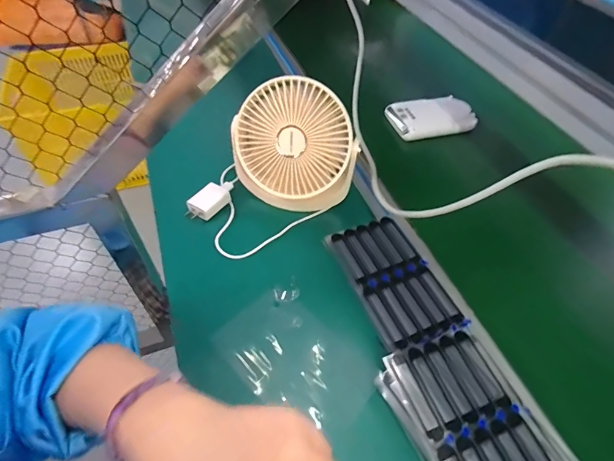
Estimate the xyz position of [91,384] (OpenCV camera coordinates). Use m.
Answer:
(-0.161, 0.114, 0.271)

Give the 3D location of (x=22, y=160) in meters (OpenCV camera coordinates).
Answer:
(-0.210, -0.052, 0.268)

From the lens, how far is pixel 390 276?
441mm

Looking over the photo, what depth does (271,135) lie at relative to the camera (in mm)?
455

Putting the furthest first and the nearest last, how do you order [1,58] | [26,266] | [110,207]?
[26,266]
[110,207]
[1,58]

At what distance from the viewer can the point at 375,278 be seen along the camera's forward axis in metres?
0.437

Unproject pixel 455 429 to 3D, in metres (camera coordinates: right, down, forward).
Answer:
(0.134, 0.179, 0.327)

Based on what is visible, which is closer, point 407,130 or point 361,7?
point 407,130

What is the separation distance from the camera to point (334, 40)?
1111 mm

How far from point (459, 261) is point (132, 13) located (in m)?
0.699

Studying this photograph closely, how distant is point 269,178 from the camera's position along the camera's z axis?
18.86 inches

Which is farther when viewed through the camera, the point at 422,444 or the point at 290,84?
the point at 290,84

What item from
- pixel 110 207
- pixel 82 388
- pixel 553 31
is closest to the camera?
pixel 82 388

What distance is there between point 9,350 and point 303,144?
343 millimetres

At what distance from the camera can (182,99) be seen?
268mm

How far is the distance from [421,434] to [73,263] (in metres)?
0.371

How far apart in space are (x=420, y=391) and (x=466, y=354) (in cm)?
6.6

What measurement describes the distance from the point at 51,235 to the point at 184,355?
197 millimetres

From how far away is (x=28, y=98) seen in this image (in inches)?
9.47

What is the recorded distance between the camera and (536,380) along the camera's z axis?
623mm

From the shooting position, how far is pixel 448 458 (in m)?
0.316

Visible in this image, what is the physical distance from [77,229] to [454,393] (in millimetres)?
386

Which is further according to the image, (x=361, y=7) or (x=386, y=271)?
(x=361, y=7)
